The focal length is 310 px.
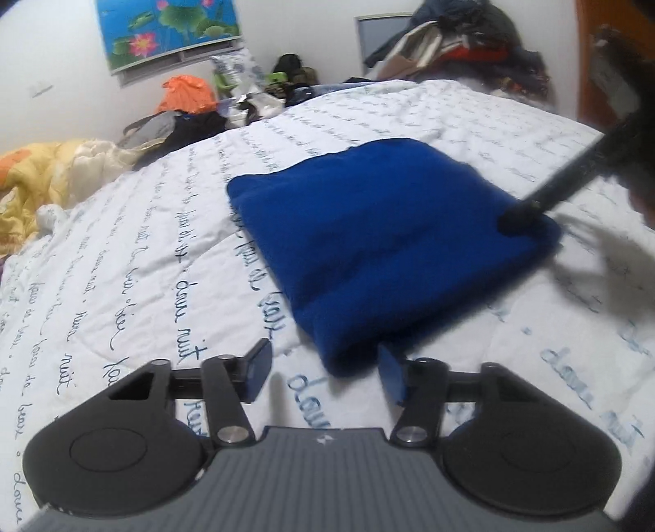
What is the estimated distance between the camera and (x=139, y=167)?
64.2 centimetres

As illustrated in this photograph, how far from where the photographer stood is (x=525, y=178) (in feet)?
0.956

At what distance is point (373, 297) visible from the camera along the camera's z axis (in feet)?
0.549

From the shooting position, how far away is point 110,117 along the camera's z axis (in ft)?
5.088

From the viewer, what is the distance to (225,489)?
0.043 metres

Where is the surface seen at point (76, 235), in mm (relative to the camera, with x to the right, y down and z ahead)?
(-427, -68, 396)

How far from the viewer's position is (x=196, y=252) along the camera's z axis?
0.909ft

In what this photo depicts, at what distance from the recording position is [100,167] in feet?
1.976

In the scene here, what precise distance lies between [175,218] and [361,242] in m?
0.262

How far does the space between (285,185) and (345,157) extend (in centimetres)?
8.6

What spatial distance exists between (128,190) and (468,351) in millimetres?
631

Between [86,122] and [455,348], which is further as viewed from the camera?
[86,122]

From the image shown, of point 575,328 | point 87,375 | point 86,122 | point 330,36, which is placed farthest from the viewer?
point 330,36

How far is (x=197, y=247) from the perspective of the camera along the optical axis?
0.935 ft

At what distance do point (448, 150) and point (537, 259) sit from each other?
243mm

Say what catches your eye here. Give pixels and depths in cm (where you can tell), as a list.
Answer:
- folded blue fleece garment (388, 229): 20.8 cm
- white bedspread (143, 253): 29.9 cm
- yellow quilt (45, 175)

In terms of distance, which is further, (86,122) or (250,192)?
(86,122)

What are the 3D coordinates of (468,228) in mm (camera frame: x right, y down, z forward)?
(104, -33, 201)
